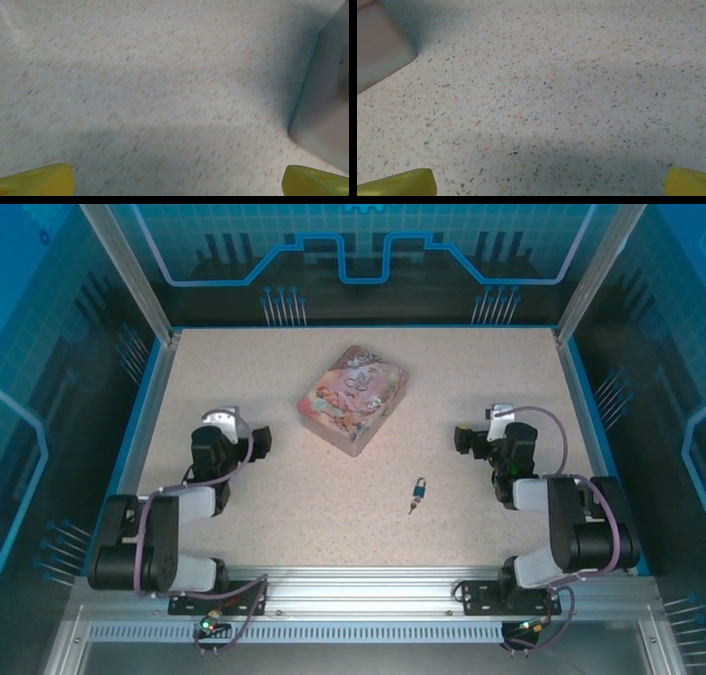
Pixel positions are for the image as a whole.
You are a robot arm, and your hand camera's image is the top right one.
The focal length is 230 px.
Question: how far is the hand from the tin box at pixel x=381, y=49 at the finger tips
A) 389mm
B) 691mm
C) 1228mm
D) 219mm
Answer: D

